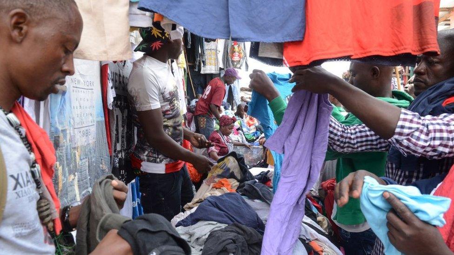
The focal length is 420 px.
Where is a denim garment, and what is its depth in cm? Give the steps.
Location: (166, 192)
Endpoints: (140, 199), (192, 186)
Span in pixels = √((192 - 140)² + (199 - 186)²) = 54 px
True span ≈ 34.8 cm
Distance from the camera = focal length × true span / span in pixels = 420 × 34.8 / 54 = 270.7 cm
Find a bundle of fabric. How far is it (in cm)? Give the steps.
Location: (153, 236)
Endpoints: (121, 227), (190, 248)
Span in pixels = √((190 - 121)² + (248 - 227)²) = 72 px
True span ≈ 22.0 cm
Distance from the camera = focal length × true span / span in pixels = 420 × 22.0 / 72 = 128.3 cm
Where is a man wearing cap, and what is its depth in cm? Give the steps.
Location: (161, 125)
Endpoints: (154, 23), (169, 220)
Span in pixels = √((169 - 154)² + (220 - 23)²) = 198 px
True span ≈ 125.8 cm
Distance from the camera = focal length × true span / span in pixels = 420 × 125.8 / 198 = 266.8 cm
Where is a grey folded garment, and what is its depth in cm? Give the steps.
Location: (97, 215)
Endpoints: (83, 254), (112, 175)
Span in pixels = √((112 - 83)² + (254 - 175)²) = 84 px
True span ≈ 29.3 cm
Distance from the camera = focal length × true span / span in pixels = 420 × 29.3 / 84 = 146.5 cm
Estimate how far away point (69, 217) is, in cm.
159.6
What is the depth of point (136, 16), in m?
1.725
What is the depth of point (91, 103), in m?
2.333
